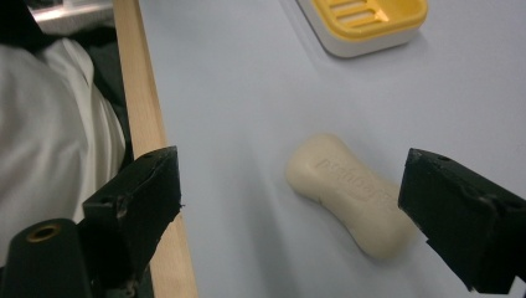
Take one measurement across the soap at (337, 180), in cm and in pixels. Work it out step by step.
Actual size ≈ 9.1 cm
Edge pixels: (299, 147), (409, 243)
Size in pixels = √((409 − 299)² + (243 − 147)²) = 146 px
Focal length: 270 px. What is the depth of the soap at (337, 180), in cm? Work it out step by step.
Distance from the camera = focal length × actual size / size in pixels = 270 × 9.1 / 146 = 16.8 cm
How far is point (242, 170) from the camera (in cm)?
20.9
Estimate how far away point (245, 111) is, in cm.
23.2
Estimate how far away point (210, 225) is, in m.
0.191
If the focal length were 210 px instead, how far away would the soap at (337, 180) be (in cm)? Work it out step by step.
Distance from the camera = focal length × actual size / size in pixels = 210 × 9.1 / 146 = 13.1 cm
